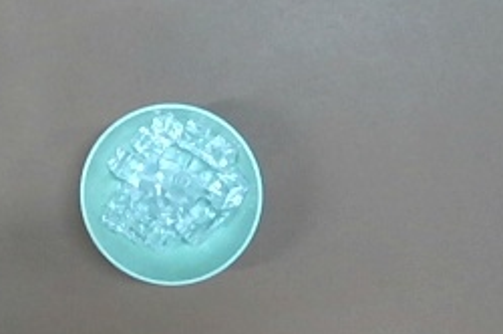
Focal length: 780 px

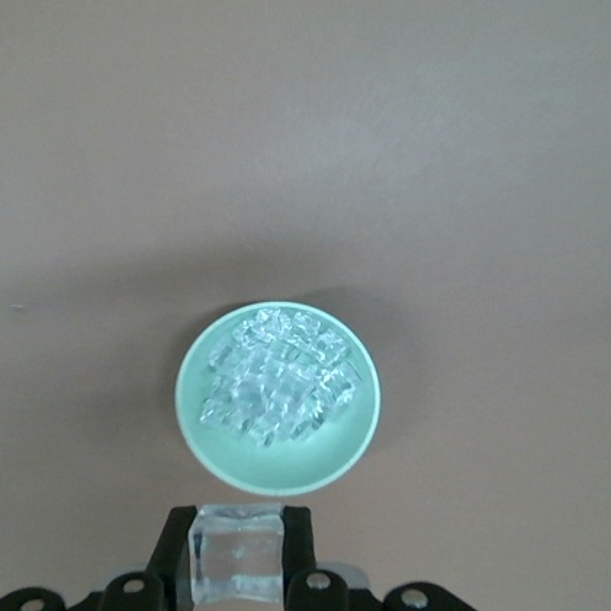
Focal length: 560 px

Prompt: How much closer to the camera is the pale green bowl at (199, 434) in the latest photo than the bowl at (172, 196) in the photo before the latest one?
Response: 20.6 centimeters

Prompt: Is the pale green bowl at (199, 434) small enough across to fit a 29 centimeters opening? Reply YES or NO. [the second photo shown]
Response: YES

